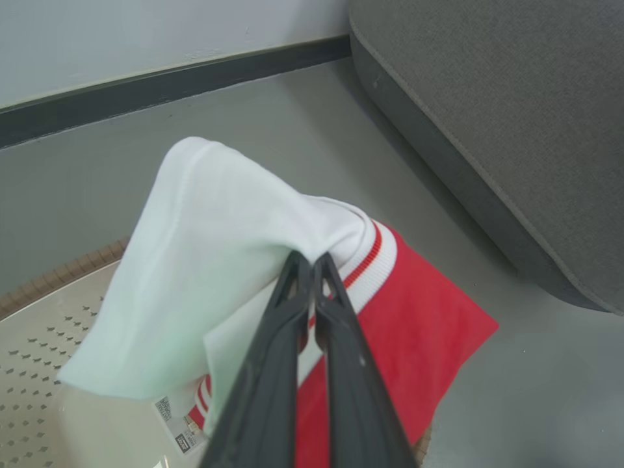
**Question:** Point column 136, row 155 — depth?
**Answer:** 14.8 in

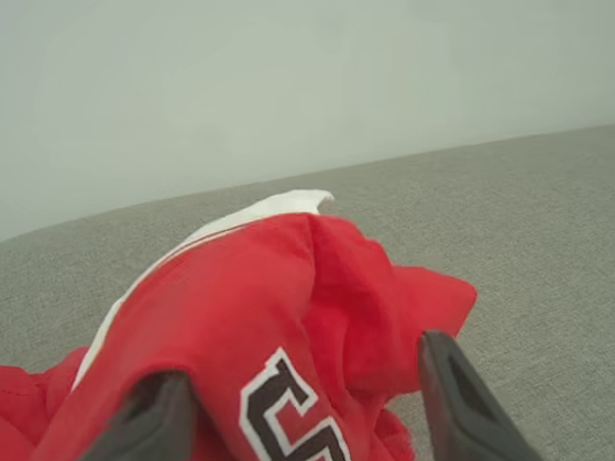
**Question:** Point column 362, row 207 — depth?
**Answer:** 15.8 in

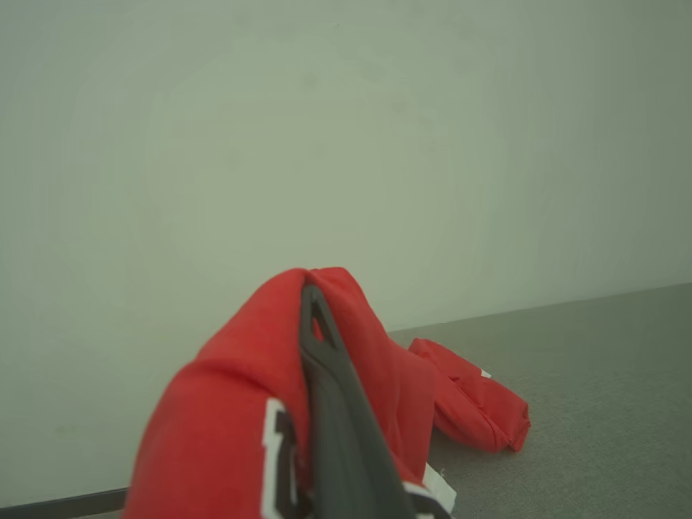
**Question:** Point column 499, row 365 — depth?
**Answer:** 19.8 in

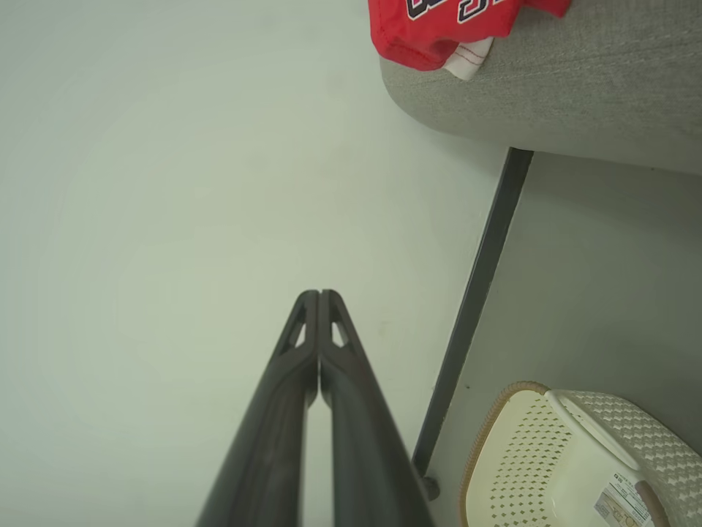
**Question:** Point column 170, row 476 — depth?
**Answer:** 27.3 in

